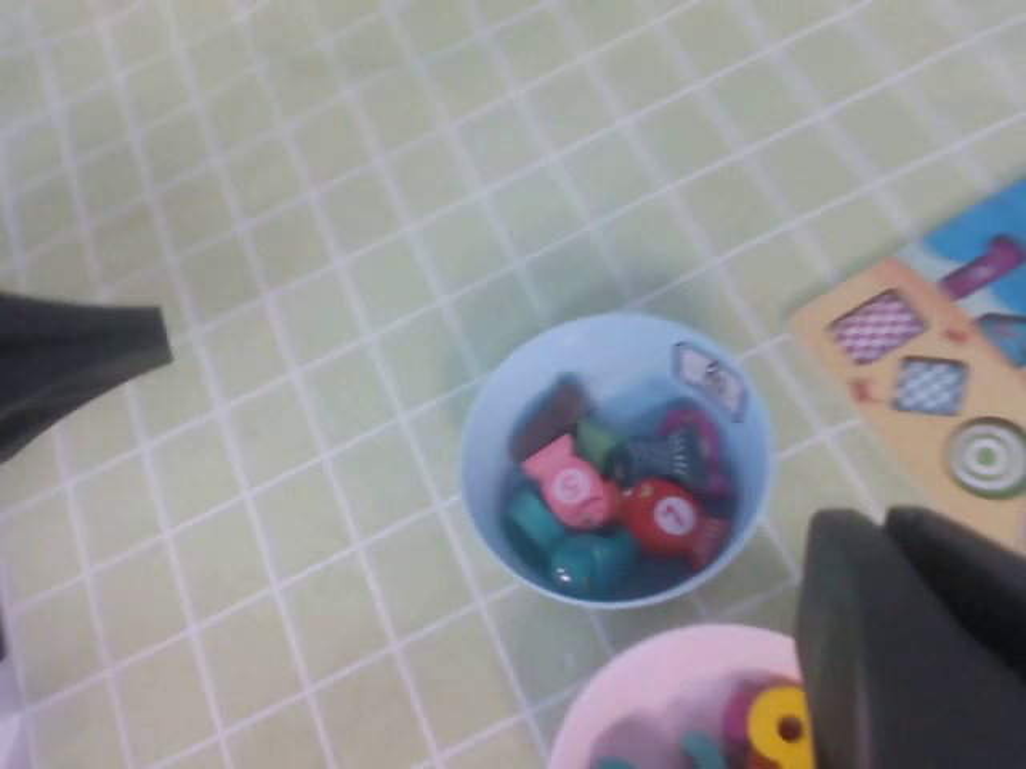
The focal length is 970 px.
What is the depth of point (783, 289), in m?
0.429
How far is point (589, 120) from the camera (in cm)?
49.5
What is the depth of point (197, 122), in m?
0.556
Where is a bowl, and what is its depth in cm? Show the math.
Pixel: (626, 356)
Edges: (460, 459), (771, 459)
Size in pixels = 771 - 460 = 311 px
Physical size: about 11.8 cm
Distance from the camera = focal length * physical size / size in pixels = 970 * 11.8 / 311 = 36.8 cm
